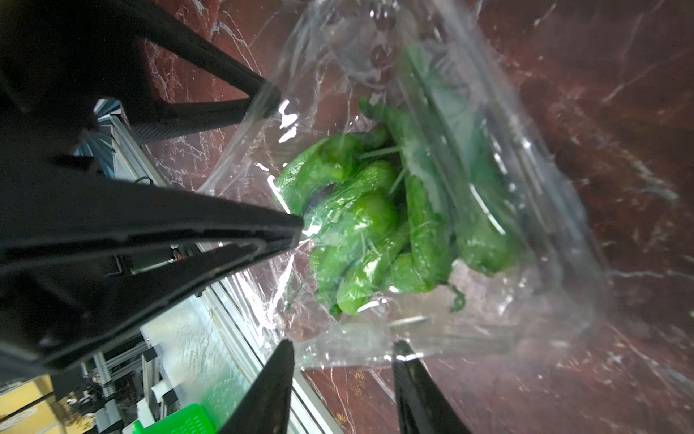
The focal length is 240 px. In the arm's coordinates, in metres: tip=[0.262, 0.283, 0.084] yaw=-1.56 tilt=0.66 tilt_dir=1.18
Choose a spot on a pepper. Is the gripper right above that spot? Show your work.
Pepper: pixel (364, 276)
Going straight down, the gripper lands at: (411, 276)
Offset right in the picture ≈ -0.009 m
Offset up in the picture ≈ 0.015 m
Picture right, in the arm's axes = (cos(yaw), sin(yaw)) = (cos(-1.56), sin(-1.56)) = (0.011, -1.000)
Picture up, in the arm's axes = (-sin(yaw), cos(yaw)) = (1.000, 0.011)
Move = offset right × picture right + offset up × picture up = -0.009 × (0.011, -1.000) + 0.015 × (1.000, 0.011) = (0.015, 0.009) m
Target = tip + move = (0.262, 0.283) + (0.015, 0.009) = (0.277, 0.292) m
Distance to move = √(0.015² + 0.009²) = 0.017 m
Lined up (within 0.02 m)? 0.017 < 0.02, so yes
